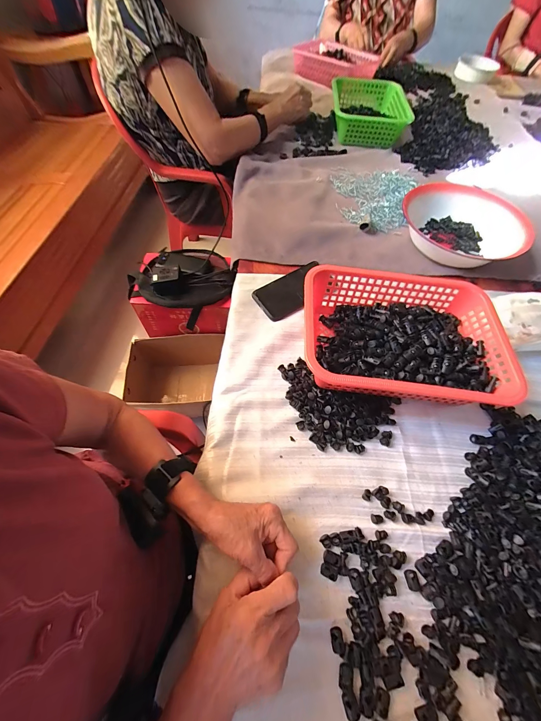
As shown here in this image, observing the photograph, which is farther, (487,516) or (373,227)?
(373,227)

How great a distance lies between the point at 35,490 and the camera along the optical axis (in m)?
0.199

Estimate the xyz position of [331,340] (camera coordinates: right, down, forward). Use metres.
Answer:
(0.100, -0.033, 0.453)

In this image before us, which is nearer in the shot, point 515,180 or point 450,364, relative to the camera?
point 450,364

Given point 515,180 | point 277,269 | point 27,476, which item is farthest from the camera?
point 515,180

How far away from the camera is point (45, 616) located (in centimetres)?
18.6

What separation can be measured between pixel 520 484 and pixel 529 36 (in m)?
1.928

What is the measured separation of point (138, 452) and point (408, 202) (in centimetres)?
69.6

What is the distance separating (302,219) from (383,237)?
7.32 inches

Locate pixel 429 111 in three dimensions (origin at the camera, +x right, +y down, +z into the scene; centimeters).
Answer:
(50.5, -79.0, 90.2)

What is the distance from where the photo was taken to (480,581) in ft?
1.017

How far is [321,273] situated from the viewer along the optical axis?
453 mm

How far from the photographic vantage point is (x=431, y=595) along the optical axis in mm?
310

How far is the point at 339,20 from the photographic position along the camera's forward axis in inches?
46.83

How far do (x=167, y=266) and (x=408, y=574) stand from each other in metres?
0.805

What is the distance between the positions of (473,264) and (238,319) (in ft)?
1.645

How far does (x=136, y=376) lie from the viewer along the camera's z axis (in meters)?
0.969

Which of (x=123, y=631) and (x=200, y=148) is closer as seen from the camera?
(x=123, y=631)

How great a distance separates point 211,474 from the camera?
36.7 centimetres

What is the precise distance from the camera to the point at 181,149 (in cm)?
70.1

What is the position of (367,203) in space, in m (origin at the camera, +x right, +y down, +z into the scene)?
(0.235, -0.381, 0.680)

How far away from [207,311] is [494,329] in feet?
2.083

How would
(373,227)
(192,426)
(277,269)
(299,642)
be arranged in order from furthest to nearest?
(373,227) → (277,269) → (192,426) → (299,642)
